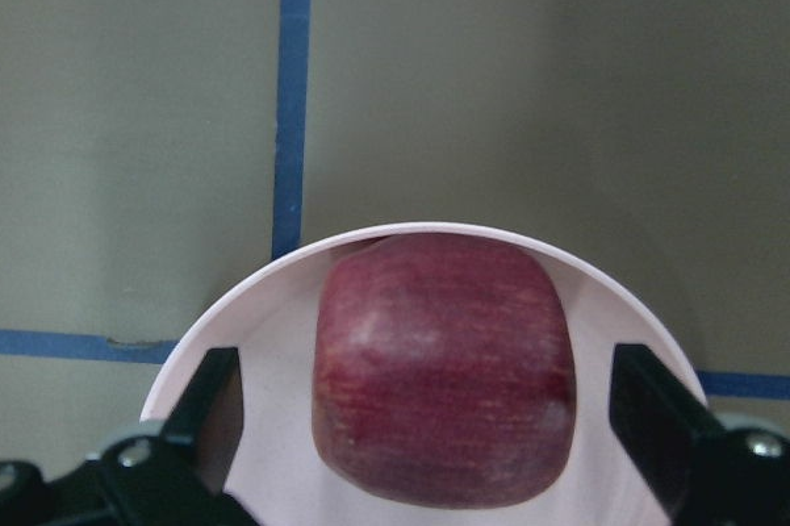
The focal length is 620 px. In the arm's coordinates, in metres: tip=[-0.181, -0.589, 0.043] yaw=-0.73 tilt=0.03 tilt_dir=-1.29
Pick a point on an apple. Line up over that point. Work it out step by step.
Apple: at (443, 406)
Spot straight below the gripper: (424, 362)
Gap right in the image ≈ 0.003 m
Gap up in the image ≈ -0.002 m
Image right, in the arm's axes = (cos(yaw), sin(yaw)) = (cos(-0.73), sin(-0.73)) = (0.745, -0.667)
Image up, in the arm's axes = (-sin(yaw), cos(yaw)) = (0.667, 0.745)
Move = gap right × image right + gap up × image up = 0.003 × (0.745, -0.667) + (-0.002) × (0.667, 0.745) = (0.001, -0.003) m
New position = tip + move = (-0.181, -0.589) + (0.001, -0.003) = (-0.180, -0.592) m
Distance to move = √(0.001² + (-0.003)²) = 0.003 m
Lined up already (within 0.02 m)? 0.003 < 0.02, so yes
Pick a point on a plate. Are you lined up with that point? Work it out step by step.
Plate: at (280, 479)
Spot straight below the gripper: (424, 362)
Gap right in the image ≈ -0.049 m
Gap up in the image ≈ -0.072 m
Image right, in the arm's axes = (cos(yaw), sin(yaw)) = (cos(-0.73), sin(-0.73)) = (0.745, -0.667)
Image up, in the arm's axes = (-sin(yaw), cos(yaw)) = (0.667, 0.745)
Move = gap right × image right + gap up × image up = -0.049 × (0.745, -0.667) + (-0.072) × (0.667, 0.745) = (-0.085, -0.021) m
New position = tip + move = (-0.181, -0.589) + (-0.085, -0.021) = (-0.266, -0.610) m
Distance to move = √((-0.085)² + (-0.021)²) = 0.088 m
Lined up (within 0.02 m)? 0.088 ≥ 0.02, so no
